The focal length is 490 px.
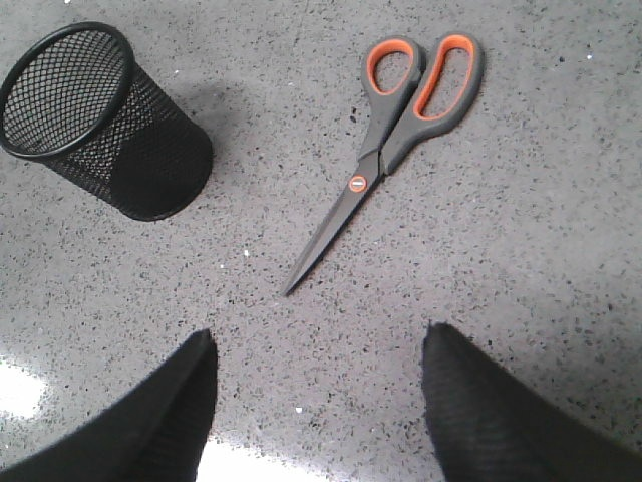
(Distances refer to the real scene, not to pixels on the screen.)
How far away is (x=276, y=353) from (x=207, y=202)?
0.381 feet

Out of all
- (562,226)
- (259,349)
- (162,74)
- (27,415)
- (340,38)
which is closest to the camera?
(562,226)

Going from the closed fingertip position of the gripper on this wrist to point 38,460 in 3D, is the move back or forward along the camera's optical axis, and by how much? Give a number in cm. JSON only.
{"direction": "back", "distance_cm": 5.1}

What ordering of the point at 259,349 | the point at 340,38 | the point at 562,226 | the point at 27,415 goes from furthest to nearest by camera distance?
the point at 340,38 → the point at 27,415 → the point at 259,349 → the point at 562,226

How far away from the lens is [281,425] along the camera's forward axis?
0.864 feet

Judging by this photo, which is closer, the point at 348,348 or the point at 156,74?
the point at 348,348

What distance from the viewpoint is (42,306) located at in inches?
13.35

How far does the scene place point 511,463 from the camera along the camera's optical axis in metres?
0.070

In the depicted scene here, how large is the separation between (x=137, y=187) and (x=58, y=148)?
0.059 meters

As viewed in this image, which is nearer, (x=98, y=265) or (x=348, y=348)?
(x=348, y=348)

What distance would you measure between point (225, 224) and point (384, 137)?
11.7cm

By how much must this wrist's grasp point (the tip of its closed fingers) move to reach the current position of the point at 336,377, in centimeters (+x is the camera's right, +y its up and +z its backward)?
(0.6, -4.7, -14.7)

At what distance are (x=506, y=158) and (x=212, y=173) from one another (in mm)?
191

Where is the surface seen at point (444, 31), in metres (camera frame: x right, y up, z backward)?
(0.080, 0.133, -0.330)

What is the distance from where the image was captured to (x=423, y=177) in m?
0.294

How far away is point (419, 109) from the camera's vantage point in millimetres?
303

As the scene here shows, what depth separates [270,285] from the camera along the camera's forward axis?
0.296m

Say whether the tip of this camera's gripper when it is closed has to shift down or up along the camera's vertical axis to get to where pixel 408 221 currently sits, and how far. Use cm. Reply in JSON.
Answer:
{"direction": "up", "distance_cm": 3.7}

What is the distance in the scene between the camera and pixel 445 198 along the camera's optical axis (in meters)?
0.284

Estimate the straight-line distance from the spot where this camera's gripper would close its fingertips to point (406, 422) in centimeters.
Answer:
14.9

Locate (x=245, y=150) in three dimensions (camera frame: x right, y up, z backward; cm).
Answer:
(-5.5, 5.6, -34.0)

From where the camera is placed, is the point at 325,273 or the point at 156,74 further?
the point at 156,74

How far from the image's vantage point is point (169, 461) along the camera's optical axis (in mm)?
81

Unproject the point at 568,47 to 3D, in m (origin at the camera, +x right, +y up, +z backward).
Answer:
(0.146, 0.110, -0.298)

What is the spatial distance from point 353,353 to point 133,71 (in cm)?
19.1

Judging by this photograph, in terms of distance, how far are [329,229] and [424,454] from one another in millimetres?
129

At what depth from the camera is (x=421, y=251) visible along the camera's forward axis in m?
0.276
